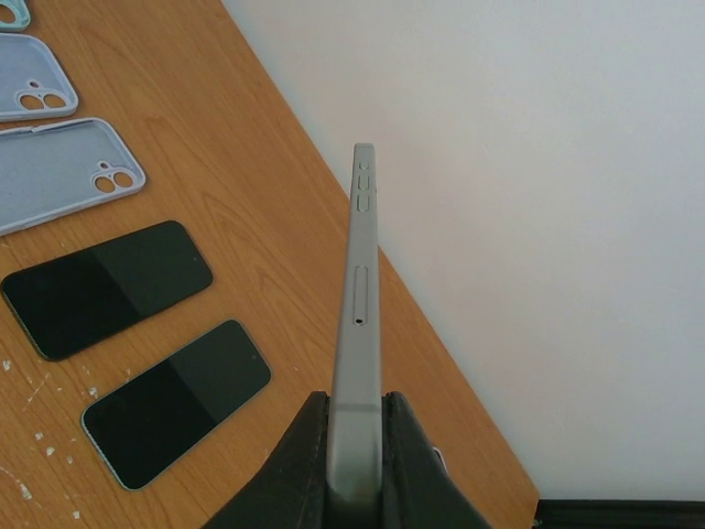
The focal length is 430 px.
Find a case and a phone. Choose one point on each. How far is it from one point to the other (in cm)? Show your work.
Case: at (64, 168), depth ≈ 35.4 cm
Phone: at (155, 418), depth ≈ 32.8 cm
Offset across the image ≈ 21.6 cm
Depth offset = 35.4 − 32.8 = 2.6 cm
Straight-line distance = √(offset across the image² + depth offset²) = √(21.6² + 2.6²) = 21.8 cm
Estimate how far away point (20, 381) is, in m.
0.287
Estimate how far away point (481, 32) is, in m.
0.434
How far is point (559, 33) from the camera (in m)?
0.401
